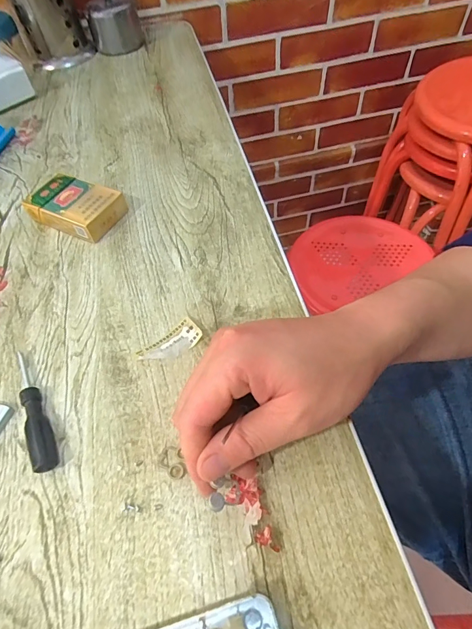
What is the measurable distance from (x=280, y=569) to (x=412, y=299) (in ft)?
0.59

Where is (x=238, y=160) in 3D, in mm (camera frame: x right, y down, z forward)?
(4, -175, 434)

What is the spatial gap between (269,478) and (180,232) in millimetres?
243

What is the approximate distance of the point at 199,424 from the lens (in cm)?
20.6

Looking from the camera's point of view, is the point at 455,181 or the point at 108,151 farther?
the point at 455,181

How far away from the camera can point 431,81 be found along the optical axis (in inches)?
32.80

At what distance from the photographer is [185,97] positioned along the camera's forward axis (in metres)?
0.53

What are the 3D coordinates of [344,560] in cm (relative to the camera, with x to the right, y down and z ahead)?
(6.1, 13.9, 21.2)

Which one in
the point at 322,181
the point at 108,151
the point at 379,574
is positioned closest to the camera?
the point at 379,574

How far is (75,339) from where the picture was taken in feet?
1.04

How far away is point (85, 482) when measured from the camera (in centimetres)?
25.0

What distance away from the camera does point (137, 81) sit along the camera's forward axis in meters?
0.57

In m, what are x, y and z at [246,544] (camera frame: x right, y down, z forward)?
(0.006, 0.135, 0.221)

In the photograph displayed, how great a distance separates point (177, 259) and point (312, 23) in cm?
71.8

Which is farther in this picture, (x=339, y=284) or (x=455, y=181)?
(x=455, y=181)

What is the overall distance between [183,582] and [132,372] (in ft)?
0.47

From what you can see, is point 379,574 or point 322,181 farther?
point 322,181

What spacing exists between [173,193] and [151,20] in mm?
496

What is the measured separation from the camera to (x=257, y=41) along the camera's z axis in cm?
77.3

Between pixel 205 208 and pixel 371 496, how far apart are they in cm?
29.9

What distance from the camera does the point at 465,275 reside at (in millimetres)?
269

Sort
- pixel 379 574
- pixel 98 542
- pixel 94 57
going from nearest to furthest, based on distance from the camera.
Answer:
pixel 379 574
pixel 98 542
pixel 94 57

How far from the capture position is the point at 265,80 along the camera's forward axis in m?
0.84
